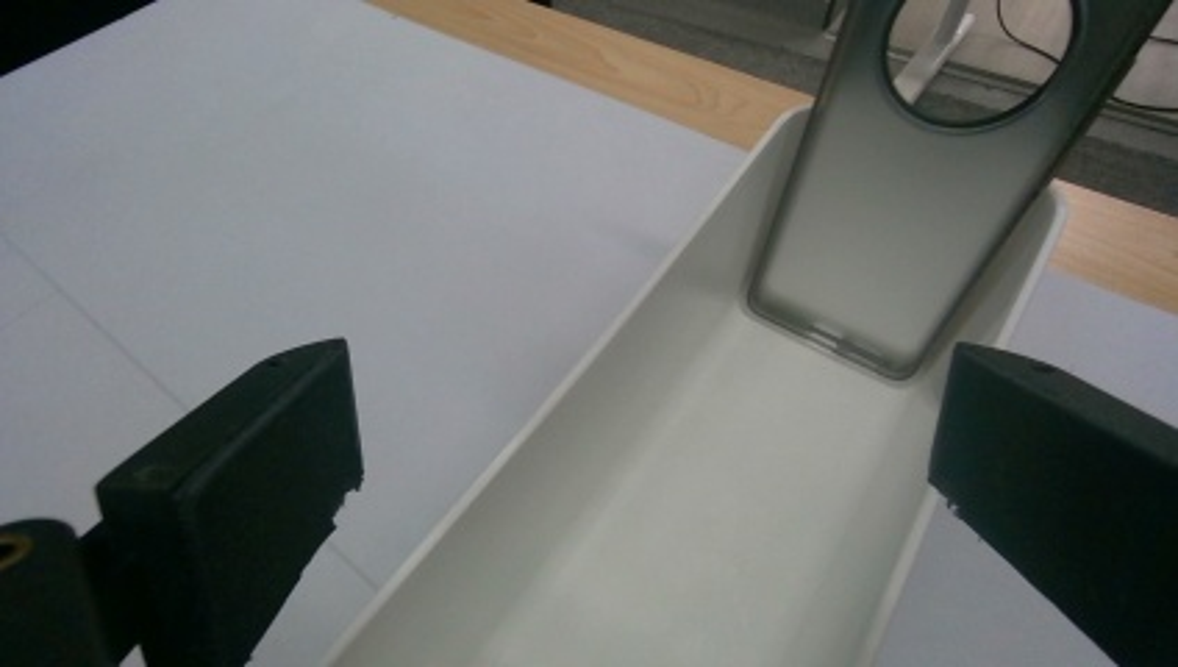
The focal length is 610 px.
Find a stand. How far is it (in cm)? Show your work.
Location: (918, 209)
Edges: (829, 68), (1030, 202)
Apparent size = sqrt((1030 - 829)**2 + (202 - 68)**2) = 242 px
Real size ~ 8.2 cm
Depth = focal length * real size / apparent size = 610 * 8.2 / 242 = 20.7 cm
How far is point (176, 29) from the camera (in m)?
0.478
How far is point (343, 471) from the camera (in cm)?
8.7
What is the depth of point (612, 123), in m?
0.382
